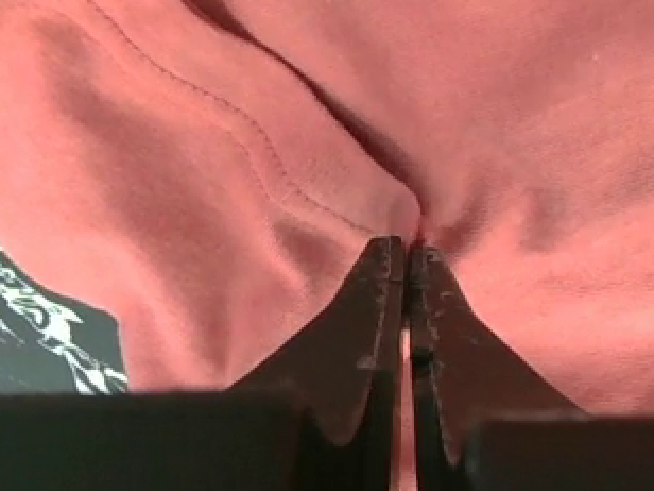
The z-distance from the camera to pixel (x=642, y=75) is 12 centimetres.
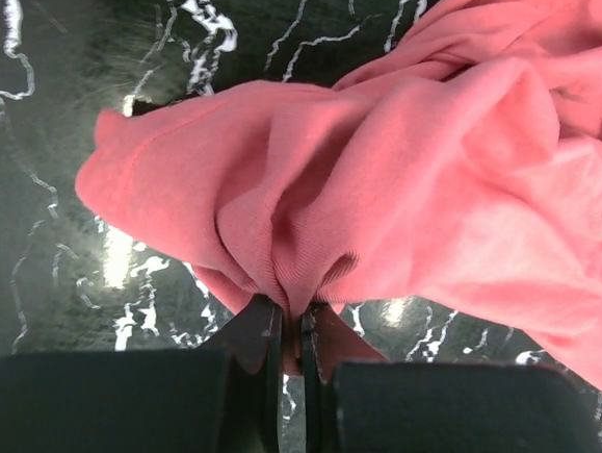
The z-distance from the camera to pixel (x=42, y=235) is 23 centimetres.
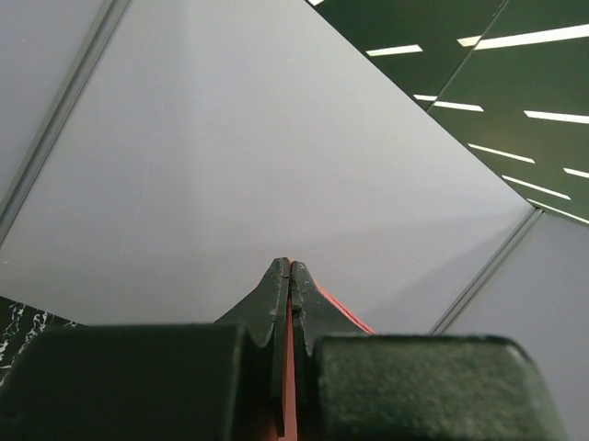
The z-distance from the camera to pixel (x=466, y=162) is 96 centimetres.
